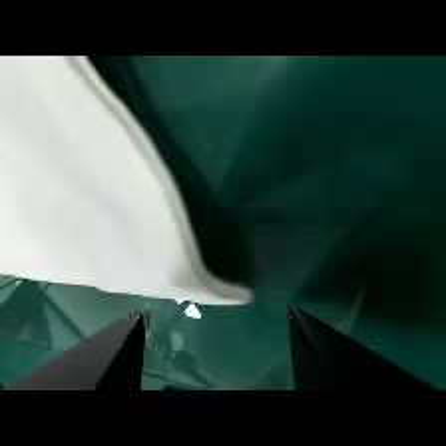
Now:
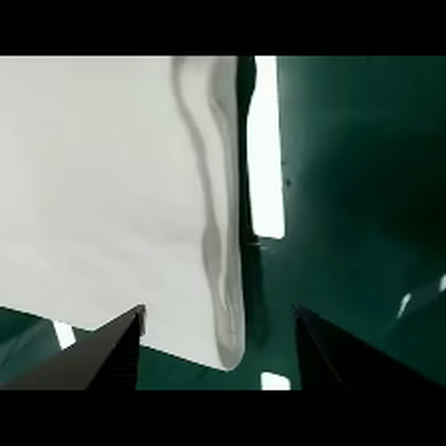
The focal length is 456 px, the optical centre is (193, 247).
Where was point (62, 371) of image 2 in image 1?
on the gripper
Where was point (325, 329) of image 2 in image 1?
on the gripper
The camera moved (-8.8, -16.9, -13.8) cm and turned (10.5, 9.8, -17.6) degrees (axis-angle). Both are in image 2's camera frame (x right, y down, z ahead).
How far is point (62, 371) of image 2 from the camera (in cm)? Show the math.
Match in image 1: it moves with the camera, so can't triangulate
Estimated depth: about 13.6 cm
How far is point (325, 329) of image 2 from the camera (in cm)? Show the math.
Match in image 1: it moves with the camera, so can't triangulate
Estimated depth: about 16.6 cm
